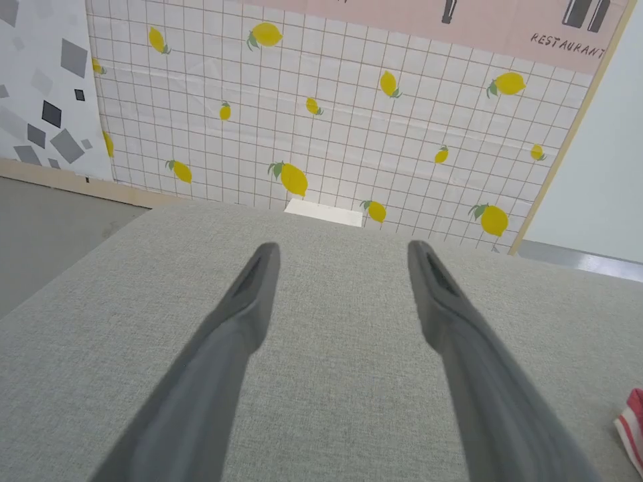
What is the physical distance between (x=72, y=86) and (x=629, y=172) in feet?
5.586

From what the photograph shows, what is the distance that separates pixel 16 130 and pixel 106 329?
3.841ft

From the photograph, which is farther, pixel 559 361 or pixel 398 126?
pixel 398 126

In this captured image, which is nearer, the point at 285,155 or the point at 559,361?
the point at 559,361

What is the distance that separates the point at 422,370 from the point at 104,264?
32.1cm

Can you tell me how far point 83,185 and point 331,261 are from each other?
43.07 inches

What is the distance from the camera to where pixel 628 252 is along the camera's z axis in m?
1.120

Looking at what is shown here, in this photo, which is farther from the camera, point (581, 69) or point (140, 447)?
point (581, 69)

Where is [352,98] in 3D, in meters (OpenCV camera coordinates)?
(0.079, -0.365, 0.823)

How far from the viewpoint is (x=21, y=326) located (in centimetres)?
26.0

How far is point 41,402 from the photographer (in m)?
0.210

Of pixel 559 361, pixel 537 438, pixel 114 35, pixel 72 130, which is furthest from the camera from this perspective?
pixel 72 130

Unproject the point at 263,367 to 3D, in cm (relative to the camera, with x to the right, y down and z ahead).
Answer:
(-4.3, 9.3, 24.6)

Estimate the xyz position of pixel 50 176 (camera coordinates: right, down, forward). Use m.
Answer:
(-0.910, -0.217, 1.088)

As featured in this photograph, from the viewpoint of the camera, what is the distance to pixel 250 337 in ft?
0.288

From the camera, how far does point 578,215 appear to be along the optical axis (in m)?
1.077

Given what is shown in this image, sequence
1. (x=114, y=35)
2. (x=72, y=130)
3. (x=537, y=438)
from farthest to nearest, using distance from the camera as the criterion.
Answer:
(x=72, y=130)
(x=114, y=35)
(x=537, y=438)

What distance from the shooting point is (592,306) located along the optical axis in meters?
0.365

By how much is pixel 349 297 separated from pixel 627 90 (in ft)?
3.665

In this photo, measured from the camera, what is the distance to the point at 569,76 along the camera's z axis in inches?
28.60

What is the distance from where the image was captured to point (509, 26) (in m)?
0.696

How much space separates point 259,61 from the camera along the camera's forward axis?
806 millimetres

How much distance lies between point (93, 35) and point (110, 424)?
3.324 feet
